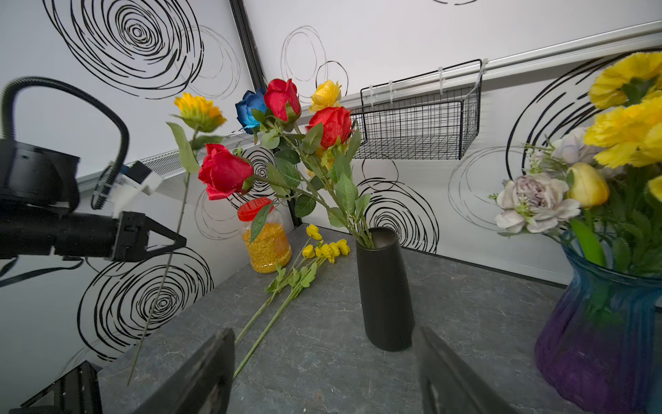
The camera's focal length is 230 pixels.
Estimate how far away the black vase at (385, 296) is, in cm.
40.1
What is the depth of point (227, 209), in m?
0.811
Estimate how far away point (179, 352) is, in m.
0.543
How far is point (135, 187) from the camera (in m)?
0.361
